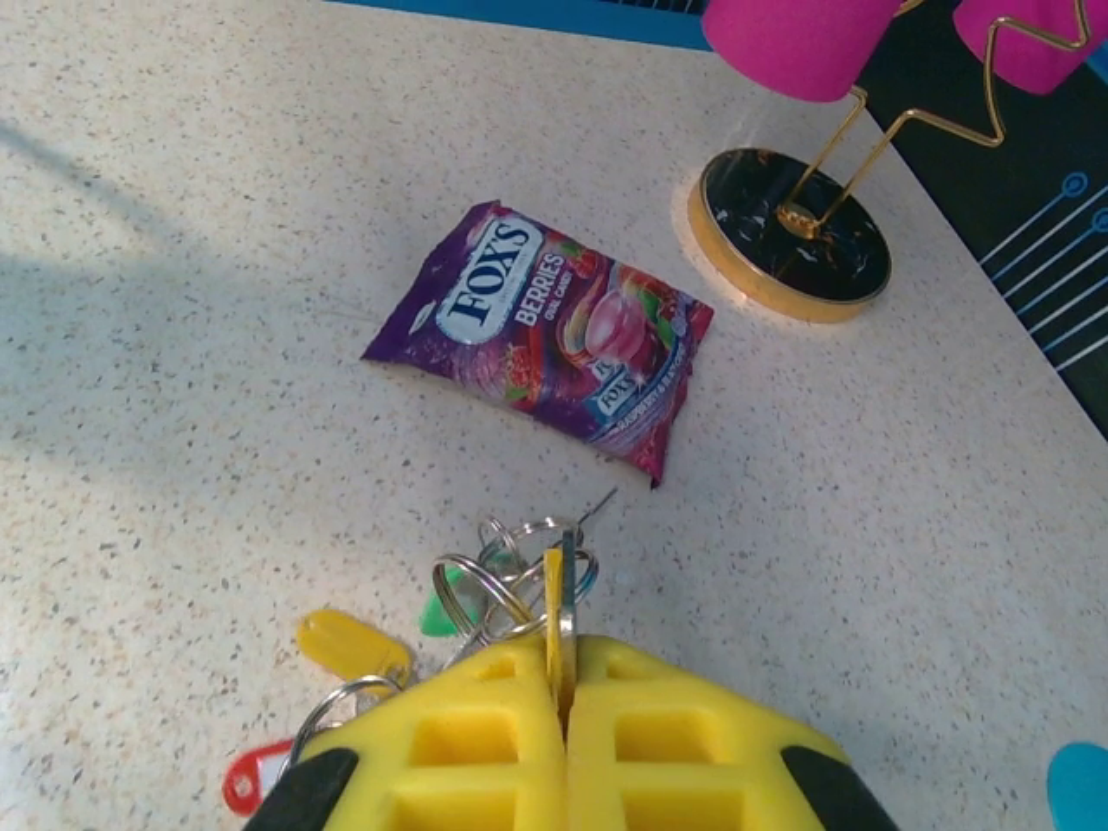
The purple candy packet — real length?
6.4 inches

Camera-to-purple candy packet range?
13.8 inches

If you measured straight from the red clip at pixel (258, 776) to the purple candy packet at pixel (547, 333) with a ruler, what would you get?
9.0 inches

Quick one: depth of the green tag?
11.5 inches

